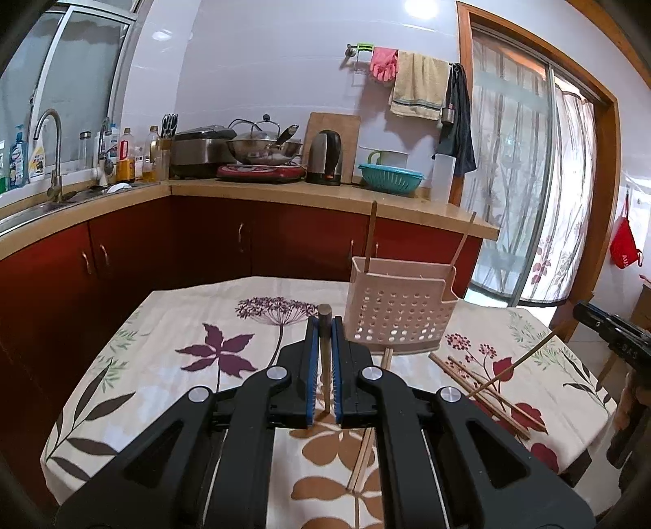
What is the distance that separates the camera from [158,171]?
2.832ft

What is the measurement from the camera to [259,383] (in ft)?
0.231

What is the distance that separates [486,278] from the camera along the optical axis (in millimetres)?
1416

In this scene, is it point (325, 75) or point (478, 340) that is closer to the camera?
point (478, 340)

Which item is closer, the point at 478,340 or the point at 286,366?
the point at 286,366

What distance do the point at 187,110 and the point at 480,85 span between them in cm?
184.2

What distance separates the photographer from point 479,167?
1211mm

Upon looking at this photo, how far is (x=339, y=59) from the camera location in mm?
979

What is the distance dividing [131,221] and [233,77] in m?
1.057

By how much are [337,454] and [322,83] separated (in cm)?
140.2

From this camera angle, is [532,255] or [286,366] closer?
[286,366]

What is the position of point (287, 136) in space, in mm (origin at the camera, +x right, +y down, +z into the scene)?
(-122, -407, 729)

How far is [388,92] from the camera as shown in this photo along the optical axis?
1.011 metres

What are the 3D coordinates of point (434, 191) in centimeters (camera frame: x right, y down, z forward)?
(46.1, -30.2, 95.9)

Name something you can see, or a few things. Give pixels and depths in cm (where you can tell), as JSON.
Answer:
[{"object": "pink holder", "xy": [401, 311], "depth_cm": 36.2}, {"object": "bench", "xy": [171, 325], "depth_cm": 38.0}, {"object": "chopstick", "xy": [324, 366]}]

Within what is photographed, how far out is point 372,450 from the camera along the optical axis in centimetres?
22.6

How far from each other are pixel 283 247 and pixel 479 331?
1.986ft

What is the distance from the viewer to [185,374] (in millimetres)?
291
